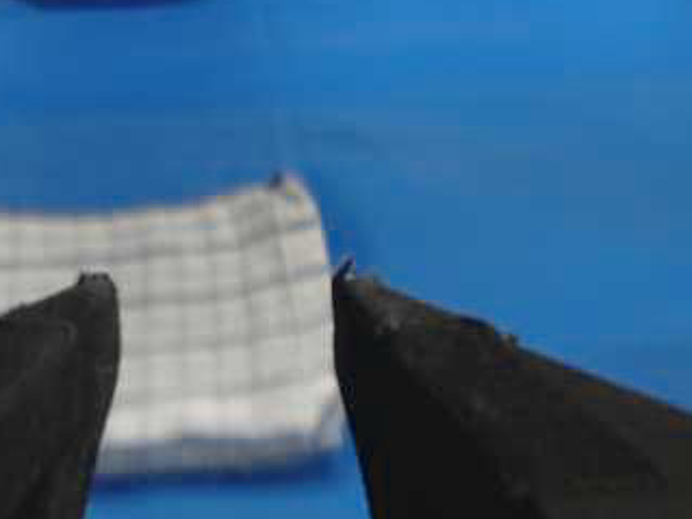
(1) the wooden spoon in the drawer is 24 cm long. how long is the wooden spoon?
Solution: 24 cm
(2) Let me know the depth of pixel x=100, y=48. No need to be exact.
Solution: 68 cm.
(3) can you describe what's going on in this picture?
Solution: two dark gripper fingers reach in from the bottom of the view over a blue surface. a whitish checked cloth lies there, extending out of the left side of the frame, and there's a bit of something dark at the top left edge. the picture is pretty blurry.
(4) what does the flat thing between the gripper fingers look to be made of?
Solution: some kind of woven fabric
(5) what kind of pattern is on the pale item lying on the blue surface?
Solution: a grid of checked lines
(6) dist the towel near x=196, y=335 to pixel x=116, y=433? No need to be exact.
Solution: 6 cm.
